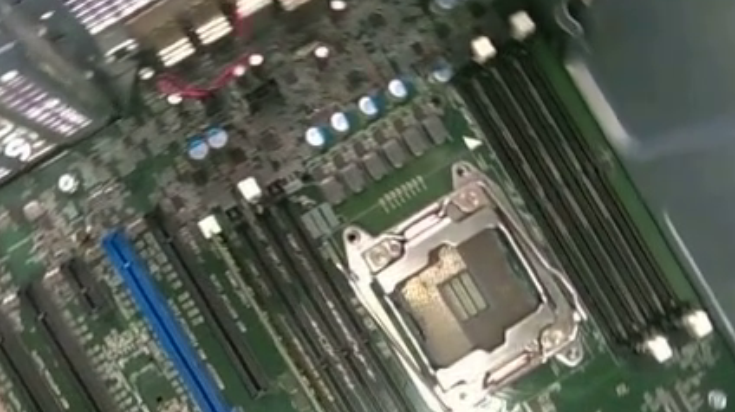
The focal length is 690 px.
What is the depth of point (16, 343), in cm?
28.5
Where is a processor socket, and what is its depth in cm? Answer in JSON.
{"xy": [458, 283], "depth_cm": 29.6}
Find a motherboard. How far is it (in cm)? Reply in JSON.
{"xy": [382, 251], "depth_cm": 29.0}
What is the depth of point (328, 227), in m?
0.296
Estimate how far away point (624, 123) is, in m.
0.290
